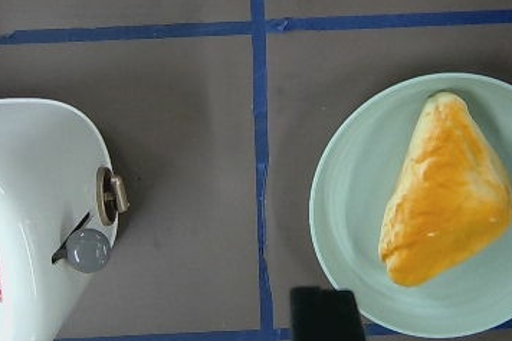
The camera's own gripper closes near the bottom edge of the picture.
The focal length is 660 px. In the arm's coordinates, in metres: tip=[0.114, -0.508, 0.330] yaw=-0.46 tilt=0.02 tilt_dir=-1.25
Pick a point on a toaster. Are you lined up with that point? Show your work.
Toaster: at (7, 189)
Spot straight below the gripper: (283, 118)
Gap right in the picture ≈ -0.145 m
Gap up in the picture ≈ -0.011 m
Picture right, in the arm's axes = (cos(yaw), sin(yaw)) = (cos(-0.46), sin(-0.46)) = (0.896, -0.444)
Picture up, in the arm's axes = (-sin(yaw), cos(yaw)) = (0.444, 0.896)
Move = gap right × picture right + gap up × picture up = -0.145 × (0.896, -0.444) + (-0.011) × (0.444, 0.896) = (-0.135, 0.055) m
Target = tip + move = (0.114, -0.508) + (-0.135, 0.055) = (-0.021, -0.453) m
Length of the move = √((-0.135)² + 0.055²) = 0.146 m
Lined up (within 0.02 m)? 0.146 ≥ 0.02, so no
